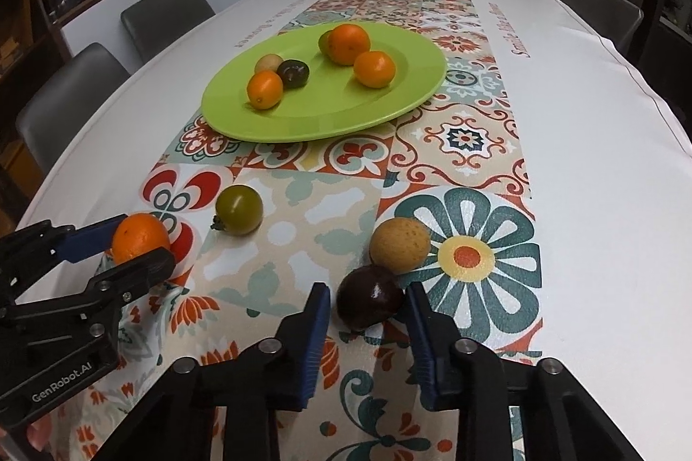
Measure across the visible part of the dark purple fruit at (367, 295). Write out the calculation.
Actual span ~ 2.5 cm
Opposite edges: (356, 268), (379, 323)
Span in the image = sqrt((379 - 356)**2 + (323 - 268)**2) = 60 px
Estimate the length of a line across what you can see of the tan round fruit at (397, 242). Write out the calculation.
Actual span ~ 2.6 cm
Opposite edges: (374, 231), (427, 256)
Span in the image = sqrt((427 - 374)**2 + (256 - 231)**2) = 59 px
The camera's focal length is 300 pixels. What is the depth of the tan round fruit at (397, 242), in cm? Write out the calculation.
Depth = focal length * actual span / span in the image = 300 * 2.6 / 59 = 13.2 cm
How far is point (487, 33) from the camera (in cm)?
31.8
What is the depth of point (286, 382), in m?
0.066
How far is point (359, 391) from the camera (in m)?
0.109
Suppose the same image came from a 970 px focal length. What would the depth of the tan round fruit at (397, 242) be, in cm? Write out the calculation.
Depth = focal length * actual span / span in the image = 970 * 2.6 / 59 = 42.7 cm
